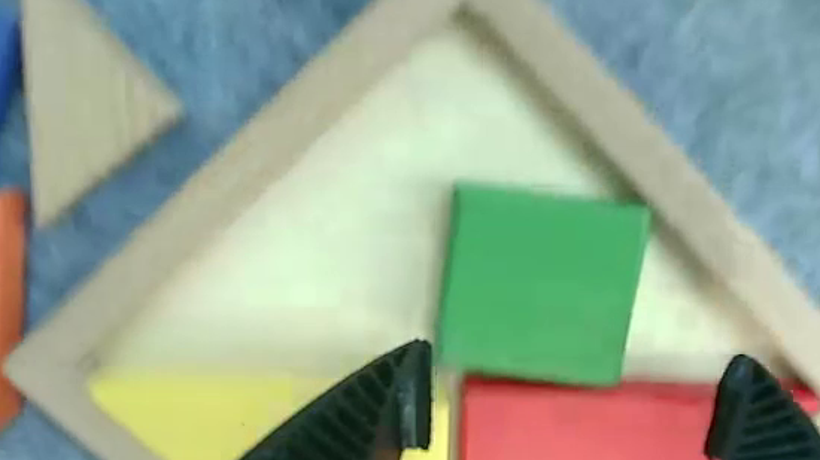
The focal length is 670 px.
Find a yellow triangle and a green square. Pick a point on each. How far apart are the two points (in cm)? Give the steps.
Yellow triangle: at (206, 423), depth ≈ 12.7 cm
Green square: at (541, 282), depth ≈ 12.2 cm
Difference in the image plane ≈ 6.8 cm
Depth difference = 12.7 − 12.2 = 0.5 cm
Straight-line distance = √(difference in the image plane² + depth difference²) = √(6.8² + 0.5²) = 6.8 cm
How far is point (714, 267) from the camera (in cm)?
12.3
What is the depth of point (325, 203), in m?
0.126
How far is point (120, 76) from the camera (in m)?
0.115
